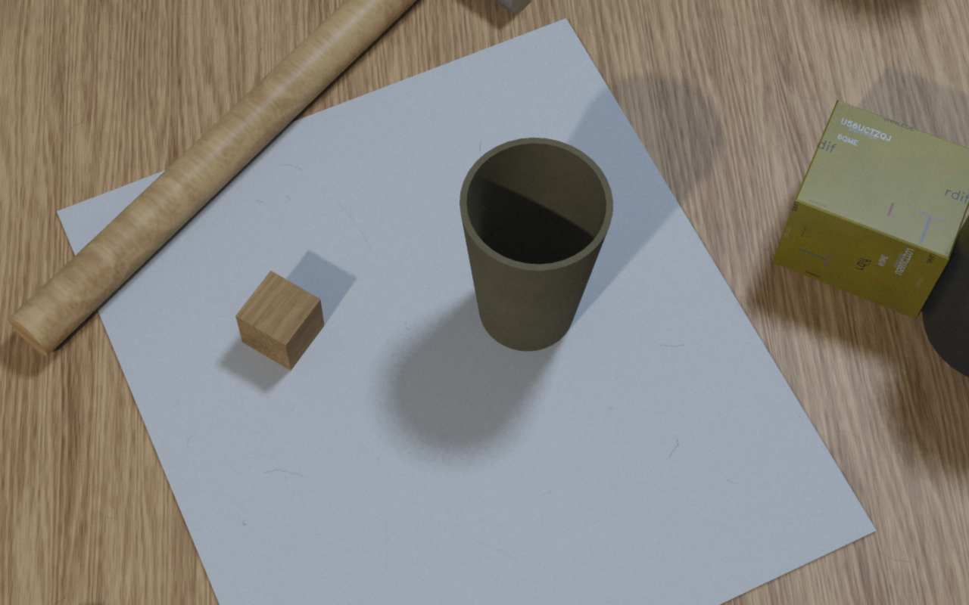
| the cup near (x=533, y=225) depth (inches) | 30.6 |
| the cube near (x=280, y=320) depth estimate (inches) | 30.1 |
| Euclidean the surface at (x=945, y=240)–the cube near (x=280, y=320) (inches) | 12.0 |
| the box near (x=877, y=209) z distance from camera (inches) | 29.9 |
| d(the box near (x=877, y=209), the cup near (x=533, y=225)) (inches) | 6.2 |
| the surface at (x=152, y=502) camera distance (inches) | 29.7 |
| the surface at (x=590, y=479) depth from viewpoint (inches) | 30.0 |
